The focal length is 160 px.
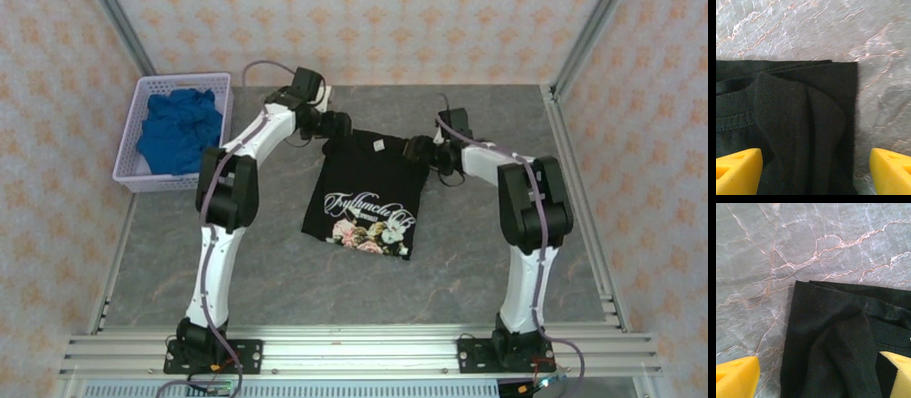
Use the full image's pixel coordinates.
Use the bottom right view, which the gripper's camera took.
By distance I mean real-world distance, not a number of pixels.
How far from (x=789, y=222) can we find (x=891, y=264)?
122 mm

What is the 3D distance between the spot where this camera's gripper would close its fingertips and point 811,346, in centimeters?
4.7

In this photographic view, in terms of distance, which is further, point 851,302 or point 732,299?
point 851,302

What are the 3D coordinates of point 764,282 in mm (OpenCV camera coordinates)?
(-41, -15, 134)

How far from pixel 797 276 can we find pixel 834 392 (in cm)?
10.3

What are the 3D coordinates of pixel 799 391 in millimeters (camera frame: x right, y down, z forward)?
(-11, 76, 133)

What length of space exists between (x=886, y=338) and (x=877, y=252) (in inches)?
3.71

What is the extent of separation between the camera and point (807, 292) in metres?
0.143

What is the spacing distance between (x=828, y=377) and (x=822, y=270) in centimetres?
9.5

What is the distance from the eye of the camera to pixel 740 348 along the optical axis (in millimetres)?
126

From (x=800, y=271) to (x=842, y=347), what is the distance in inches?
3.02

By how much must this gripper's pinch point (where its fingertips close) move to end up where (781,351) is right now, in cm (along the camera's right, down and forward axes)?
(-2.9, 0.8, 4.3)

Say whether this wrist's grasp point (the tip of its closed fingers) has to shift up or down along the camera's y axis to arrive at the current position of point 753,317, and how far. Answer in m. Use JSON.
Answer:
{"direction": "up", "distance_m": 0.021}

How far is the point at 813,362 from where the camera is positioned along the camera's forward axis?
134mm

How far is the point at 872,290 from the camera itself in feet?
0.547

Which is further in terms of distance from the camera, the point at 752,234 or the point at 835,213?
the point at 835,213

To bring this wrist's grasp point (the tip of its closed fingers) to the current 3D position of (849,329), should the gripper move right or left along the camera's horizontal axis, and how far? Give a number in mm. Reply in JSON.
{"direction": "right", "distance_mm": 30}

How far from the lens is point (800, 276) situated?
0.476 feet

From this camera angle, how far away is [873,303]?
15.6 cm

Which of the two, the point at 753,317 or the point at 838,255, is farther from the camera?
the point at 838,255

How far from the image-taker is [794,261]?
0.144 meters

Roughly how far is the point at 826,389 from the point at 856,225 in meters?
0.161

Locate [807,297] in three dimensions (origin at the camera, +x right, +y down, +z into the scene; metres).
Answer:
(-0.005, -0.003, 0.142)

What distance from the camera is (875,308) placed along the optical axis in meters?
0.156

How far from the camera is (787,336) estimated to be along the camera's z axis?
0.137 meters
